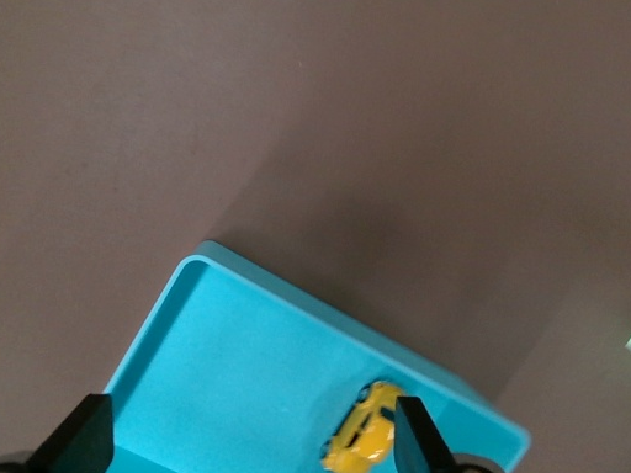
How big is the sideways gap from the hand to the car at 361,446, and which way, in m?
0.078 to the right

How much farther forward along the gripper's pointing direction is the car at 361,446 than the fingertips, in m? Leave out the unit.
0.252

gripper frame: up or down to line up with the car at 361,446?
down

